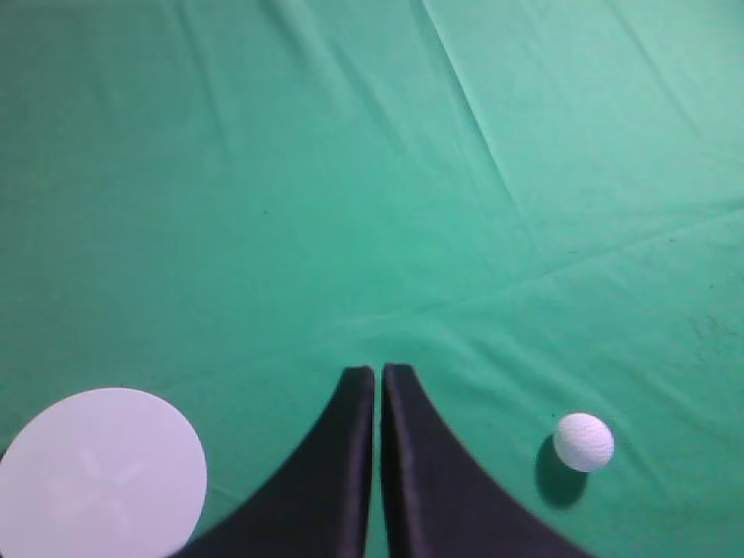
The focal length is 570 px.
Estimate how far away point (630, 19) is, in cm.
60.8
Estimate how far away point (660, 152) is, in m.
0.548
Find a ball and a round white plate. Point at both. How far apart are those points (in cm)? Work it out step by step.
Ball: pixel (582, 438), depth ≈ 39.5 cm
Round white plate: pixel (105, 473), depth ≈ 35.0 cm
Gap in the image plane ≈ 30.6 cm
Depth gap = 39.5 − 35.0 = 4.5 cm
Total distance = √(gap in the image plane² + depth gap²) = √(30.6² + 4.5²) = 30.9 cm
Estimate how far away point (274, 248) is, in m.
0.433
